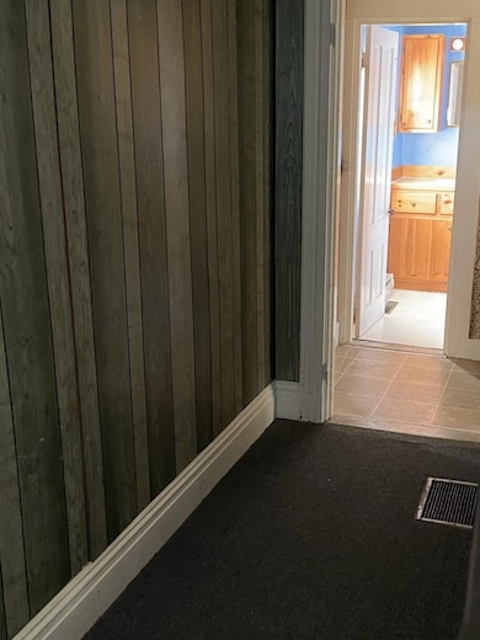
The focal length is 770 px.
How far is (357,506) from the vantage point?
2951 millimetres

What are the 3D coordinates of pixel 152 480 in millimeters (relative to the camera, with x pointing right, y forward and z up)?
(-299, 2650, -548)

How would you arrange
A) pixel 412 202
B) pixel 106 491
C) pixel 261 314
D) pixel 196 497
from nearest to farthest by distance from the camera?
1. pixel 106 491
2. pixel 196 497
3. pixel 261 314
4. pixel 412 202

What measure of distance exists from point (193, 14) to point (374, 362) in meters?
2.65

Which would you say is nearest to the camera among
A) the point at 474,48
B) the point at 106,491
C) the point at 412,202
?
the point at 106,491

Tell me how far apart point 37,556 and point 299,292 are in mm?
1914

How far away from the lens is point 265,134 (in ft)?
11.1

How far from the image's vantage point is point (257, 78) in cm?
325

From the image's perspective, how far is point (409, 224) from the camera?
20.7 feet

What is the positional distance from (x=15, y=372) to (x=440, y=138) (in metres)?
5.49

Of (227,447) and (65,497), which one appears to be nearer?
(65,497)

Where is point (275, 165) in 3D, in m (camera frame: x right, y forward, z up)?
(0.16, 3.50, 0.71)

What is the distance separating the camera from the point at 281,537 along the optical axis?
9.03 feet

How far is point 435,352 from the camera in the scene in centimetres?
489

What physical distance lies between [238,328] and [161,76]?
3.87 feet

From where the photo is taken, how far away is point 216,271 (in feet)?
9.90

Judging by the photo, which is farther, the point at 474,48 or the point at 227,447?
the point at 474,48

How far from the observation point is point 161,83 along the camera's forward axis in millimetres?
2481

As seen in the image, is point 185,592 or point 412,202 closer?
point 185,592

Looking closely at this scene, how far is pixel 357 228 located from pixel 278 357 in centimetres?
144

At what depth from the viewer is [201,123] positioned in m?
2.78

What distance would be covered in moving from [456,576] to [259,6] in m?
2.34

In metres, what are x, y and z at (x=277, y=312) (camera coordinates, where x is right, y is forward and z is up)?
(0.18, 3.68, 0.04)
